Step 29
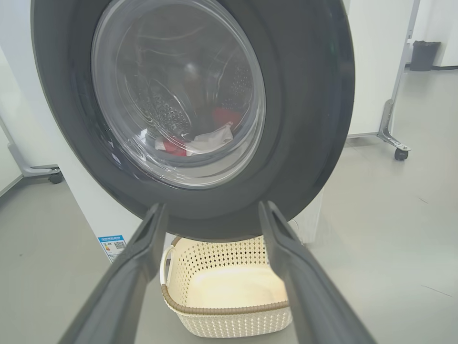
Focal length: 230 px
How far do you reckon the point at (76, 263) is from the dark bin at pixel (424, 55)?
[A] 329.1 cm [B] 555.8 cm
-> A
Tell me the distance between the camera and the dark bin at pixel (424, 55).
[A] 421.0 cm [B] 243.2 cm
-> B
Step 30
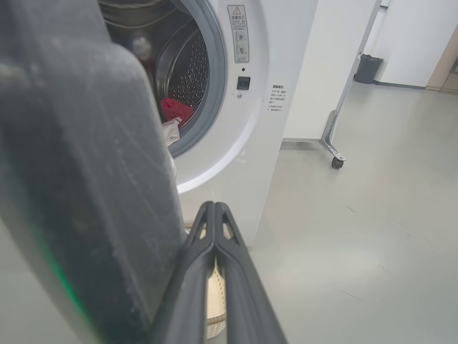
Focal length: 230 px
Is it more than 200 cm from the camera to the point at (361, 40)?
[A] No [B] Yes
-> A
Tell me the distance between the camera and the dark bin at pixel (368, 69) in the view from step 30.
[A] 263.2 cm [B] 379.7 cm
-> A
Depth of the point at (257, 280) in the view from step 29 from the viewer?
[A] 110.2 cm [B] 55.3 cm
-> B
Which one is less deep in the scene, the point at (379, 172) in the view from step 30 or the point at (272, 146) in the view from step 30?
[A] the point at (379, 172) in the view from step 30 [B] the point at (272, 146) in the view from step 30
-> B
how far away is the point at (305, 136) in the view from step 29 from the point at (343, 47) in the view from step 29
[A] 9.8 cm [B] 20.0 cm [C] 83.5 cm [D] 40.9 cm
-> A
